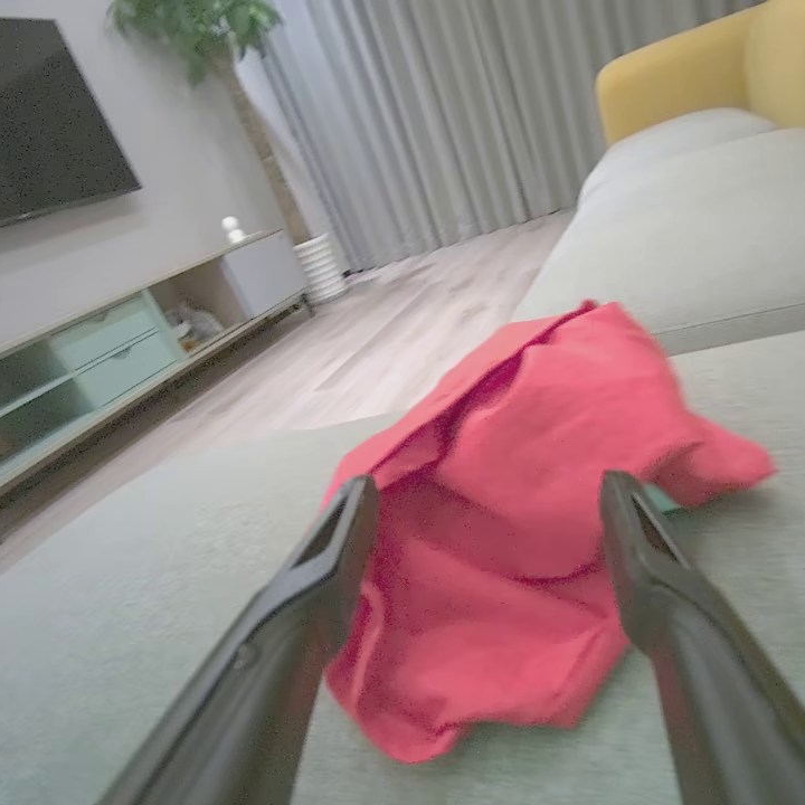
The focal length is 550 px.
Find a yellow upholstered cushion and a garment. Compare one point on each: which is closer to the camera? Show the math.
Yellow upholstered cushion: at (786, 48), depth ≈ 144.7 cm
Garment: at (488, 638), depth ≈ 19.7 cm
Depths: 19.7 < 144.7
Closer to the camera: garment
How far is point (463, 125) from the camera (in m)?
3.300
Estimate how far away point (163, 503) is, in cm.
47.4
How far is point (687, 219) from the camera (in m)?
0.731
